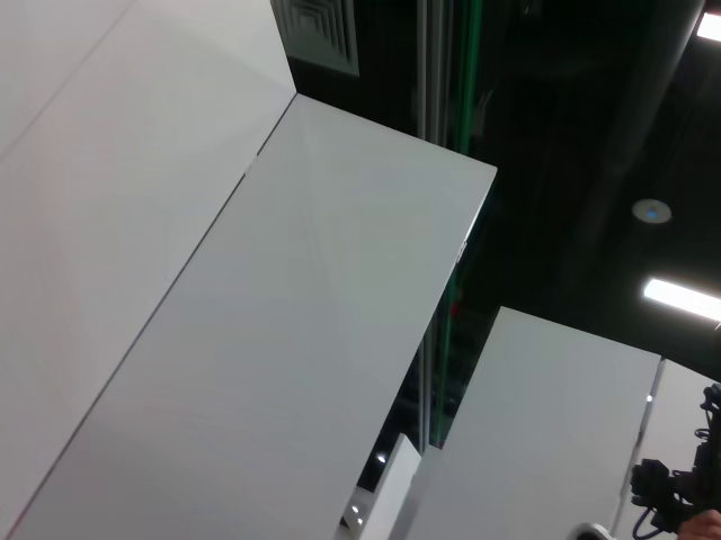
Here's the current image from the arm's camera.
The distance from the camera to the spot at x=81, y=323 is 35.8 in.
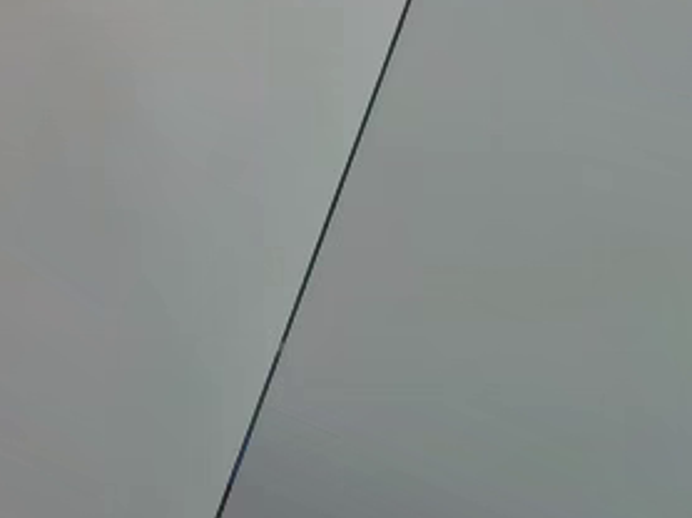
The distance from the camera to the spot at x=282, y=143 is 37.7 in.
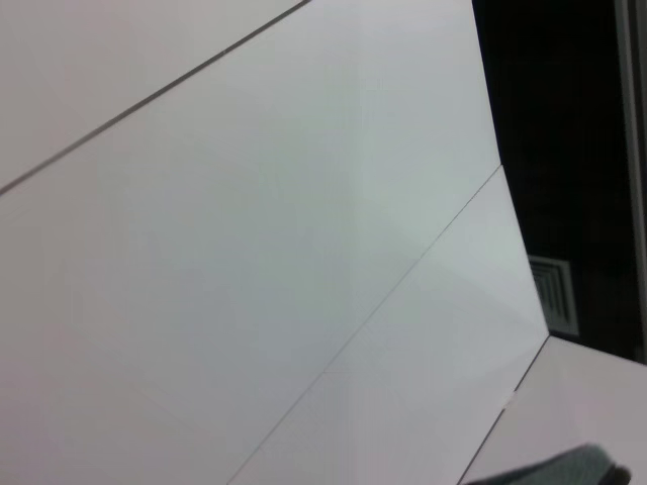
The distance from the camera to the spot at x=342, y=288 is 29.7 in.
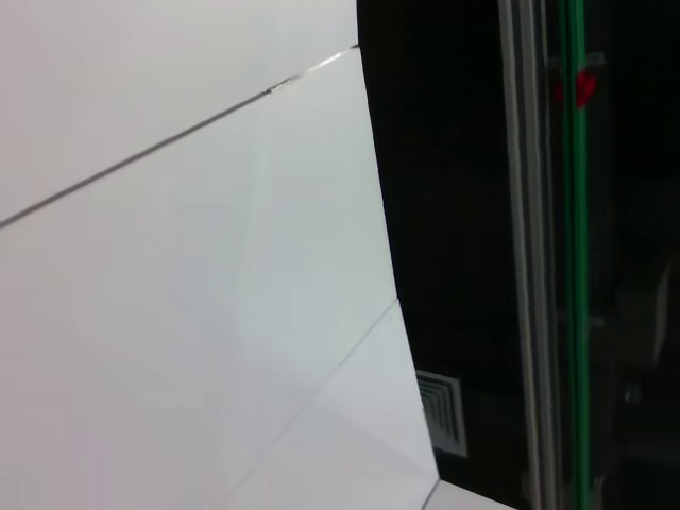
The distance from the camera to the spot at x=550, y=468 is 109.3 in.
